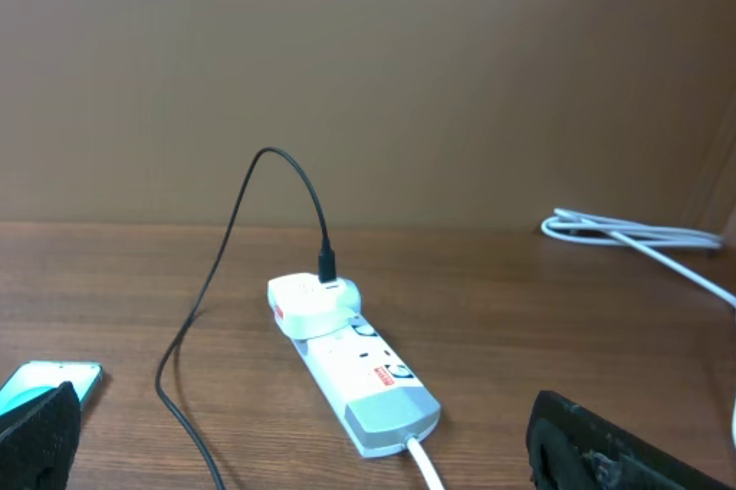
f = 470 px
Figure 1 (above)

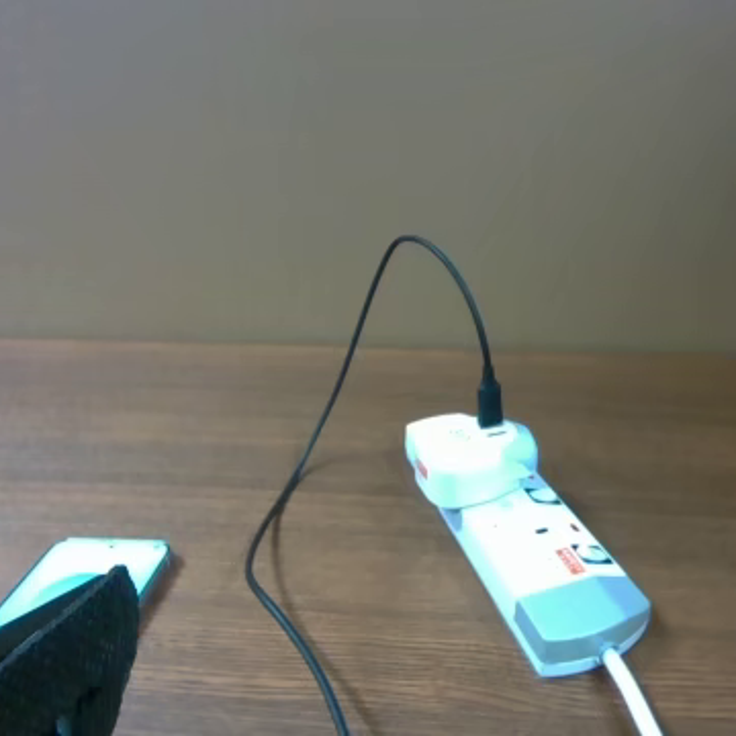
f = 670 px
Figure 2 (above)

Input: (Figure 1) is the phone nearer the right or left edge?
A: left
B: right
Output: A
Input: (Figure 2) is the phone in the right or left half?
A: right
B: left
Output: B
